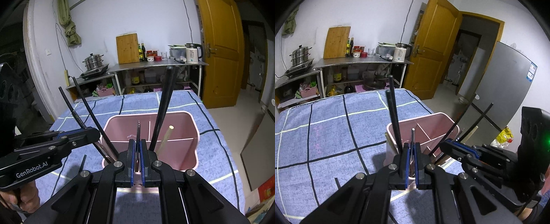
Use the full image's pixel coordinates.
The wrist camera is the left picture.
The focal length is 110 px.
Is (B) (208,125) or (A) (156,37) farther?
(A) (156,37)

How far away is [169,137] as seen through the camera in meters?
0.207

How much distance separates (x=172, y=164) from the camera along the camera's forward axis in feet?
0.621

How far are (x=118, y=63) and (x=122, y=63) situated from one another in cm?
5.1

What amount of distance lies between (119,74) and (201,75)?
1031 millimetres

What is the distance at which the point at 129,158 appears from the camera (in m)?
0.084

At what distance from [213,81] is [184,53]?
0.543m

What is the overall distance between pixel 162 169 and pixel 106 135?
11.4 cm

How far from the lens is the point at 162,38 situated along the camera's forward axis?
48.12 inches

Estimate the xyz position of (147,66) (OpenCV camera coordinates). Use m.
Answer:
(0.110, -0.481, 1.073)

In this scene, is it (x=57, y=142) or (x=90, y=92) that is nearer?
(x=57, y=142)

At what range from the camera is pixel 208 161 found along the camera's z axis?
0.205 metres

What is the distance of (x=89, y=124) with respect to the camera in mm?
418

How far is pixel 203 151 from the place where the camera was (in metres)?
0.234

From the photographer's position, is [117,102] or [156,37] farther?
[156,37]

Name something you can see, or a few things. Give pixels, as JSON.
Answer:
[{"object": "slim dark flat utensil", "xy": [138, 137]}]

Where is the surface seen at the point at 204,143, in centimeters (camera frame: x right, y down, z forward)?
(19.0, 8.6, 25.2)

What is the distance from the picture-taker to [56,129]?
1.384ft
